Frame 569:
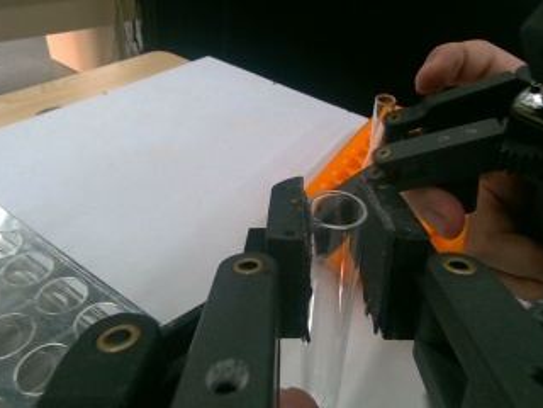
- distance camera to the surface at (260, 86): 53 cm
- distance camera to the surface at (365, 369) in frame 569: 23 cm
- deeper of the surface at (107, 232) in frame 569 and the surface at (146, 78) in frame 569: the surface at (146, 78) in frame 569
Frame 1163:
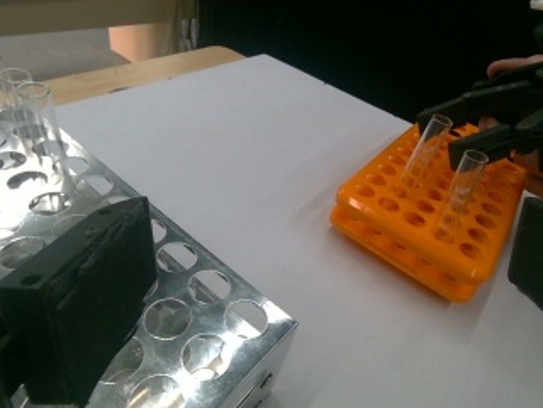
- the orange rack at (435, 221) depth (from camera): 27 cm
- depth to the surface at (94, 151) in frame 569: 36 cm
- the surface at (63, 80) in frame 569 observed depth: 50 cm
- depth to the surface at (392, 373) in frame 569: 23 cm
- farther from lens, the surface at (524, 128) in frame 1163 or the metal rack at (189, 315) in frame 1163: the surface at (524, 128) in frame 1163
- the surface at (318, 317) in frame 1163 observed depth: 25 cm
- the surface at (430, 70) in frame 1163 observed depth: 99 cm
